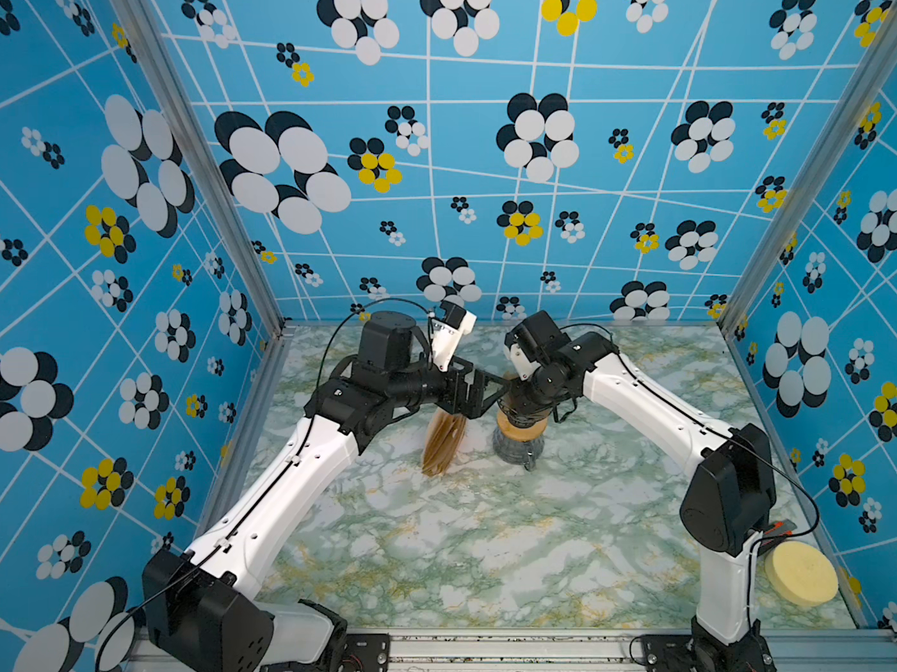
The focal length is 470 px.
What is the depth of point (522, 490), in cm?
94.2
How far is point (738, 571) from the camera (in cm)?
56.4
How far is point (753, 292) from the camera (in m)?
1.15
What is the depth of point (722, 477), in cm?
48.3
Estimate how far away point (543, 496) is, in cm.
93.4
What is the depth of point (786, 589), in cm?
79.1
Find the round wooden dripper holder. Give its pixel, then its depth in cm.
(522, 434), 90.4 cm
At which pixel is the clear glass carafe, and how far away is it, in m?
(525, 453), 0.899 m
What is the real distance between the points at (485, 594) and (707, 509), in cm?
45.6
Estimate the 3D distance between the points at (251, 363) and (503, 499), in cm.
70.2
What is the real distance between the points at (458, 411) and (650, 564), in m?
0.50
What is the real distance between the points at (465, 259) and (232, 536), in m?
0.83
